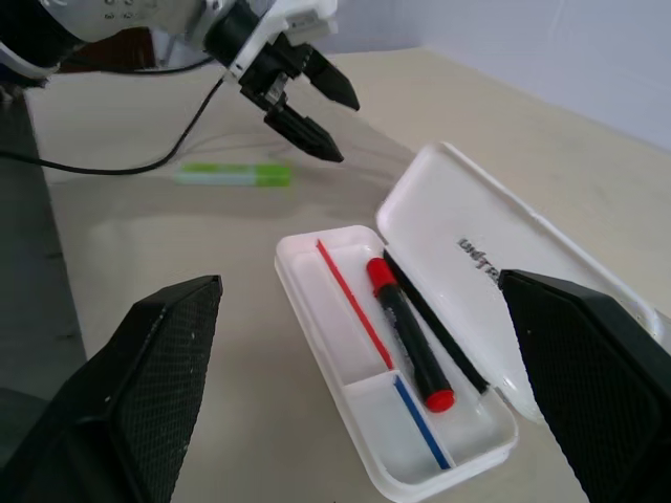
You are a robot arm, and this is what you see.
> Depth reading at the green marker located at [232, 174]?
Estimated at 37.5 cm.
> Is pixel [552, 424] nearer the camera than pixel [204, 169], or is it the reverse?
Pixel [552, 424] is closer.
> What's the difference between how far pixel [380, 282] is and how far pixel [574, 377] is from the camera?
21.2 cm.
